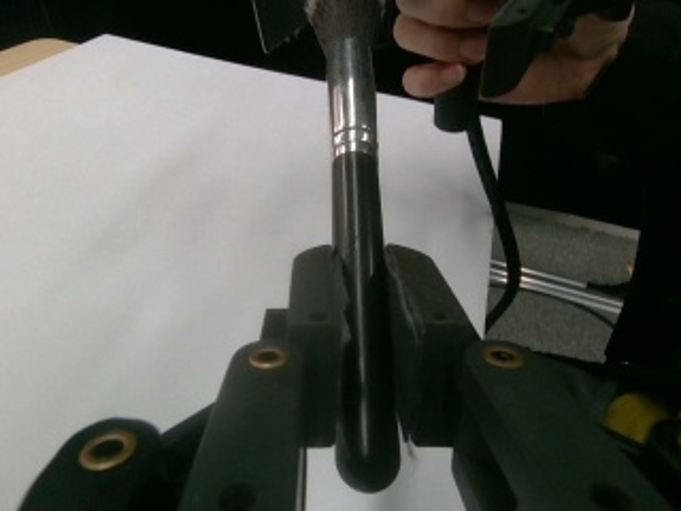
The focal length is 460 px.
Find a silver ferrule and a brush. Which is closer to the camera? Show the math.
Silver ferrule: pixel (350, 77), depth ~ 11.8 cm
Brush: pixel (362, 375), depth ~ 8.5 cm
Comparison: 8.5 < 11.8
Answer: brush
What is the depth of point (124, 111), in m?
0.434
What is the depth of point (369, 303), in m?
0.089
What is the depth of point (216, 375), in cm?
23.4
